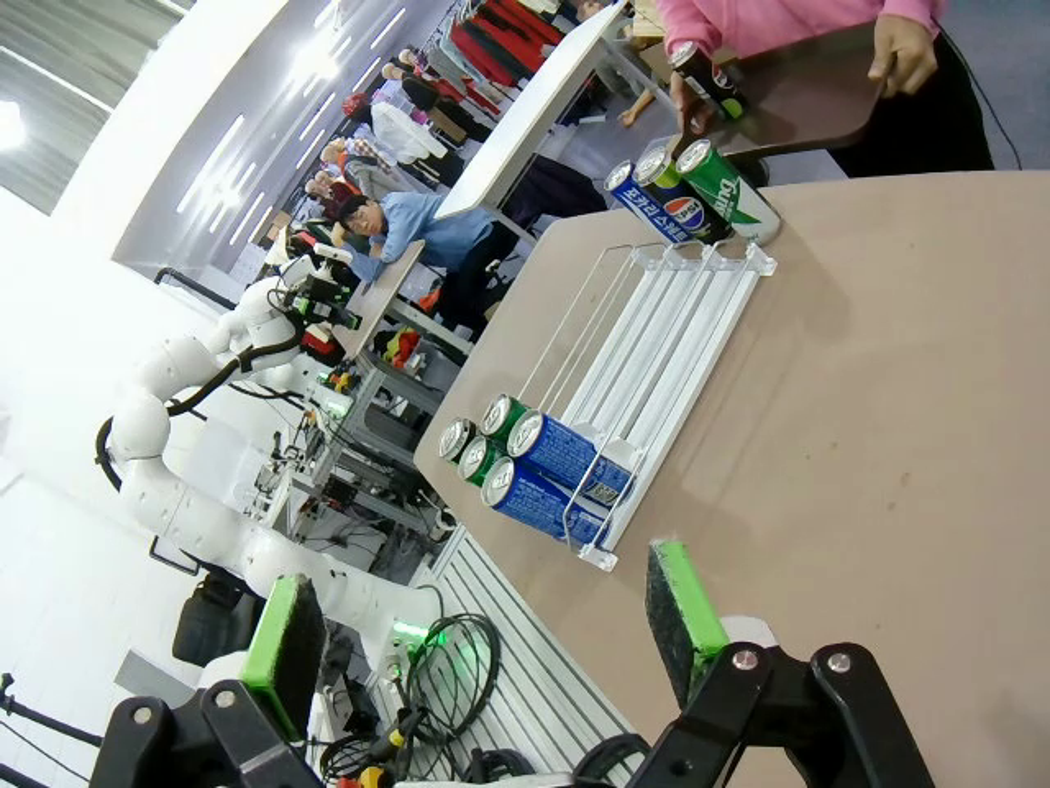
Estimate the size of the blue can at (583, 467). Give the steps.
True size ≈ 13.2 cm
Endpoints: (515, 427), (624, 492)
Size in pixels = √((624 − 515)² + (492 − 427)²) = 127 px
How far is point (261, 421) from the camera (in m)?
3.332
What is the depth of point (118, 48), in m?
3.143
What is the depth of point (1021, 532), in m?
0.282
